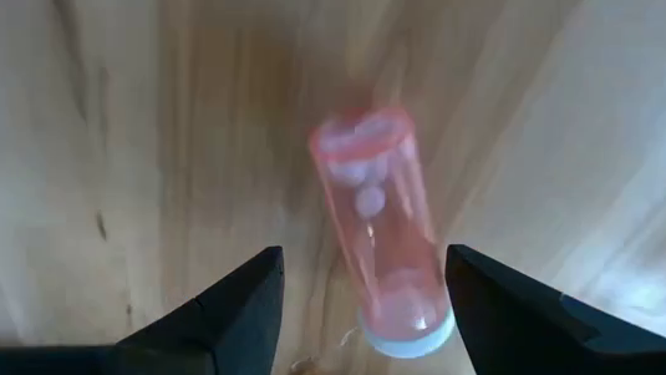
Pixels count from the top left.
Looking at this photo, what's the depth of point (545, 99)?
The camera is 9.3 centimetres from point (545, 99).
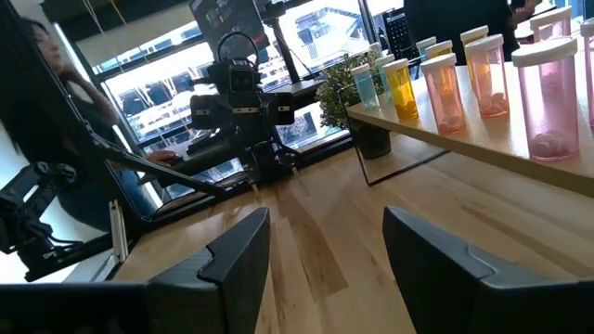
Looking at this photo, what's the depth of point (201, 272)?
The camera is 6.1 centimetres from point (201, 272).
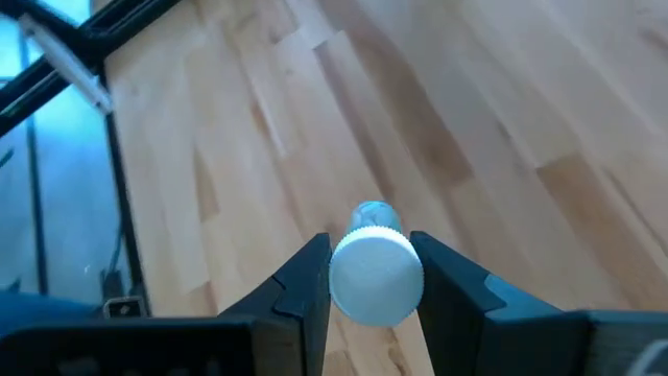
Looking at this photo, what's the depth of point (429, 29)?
The camera is 36.6 centimetres from point (429, 29).
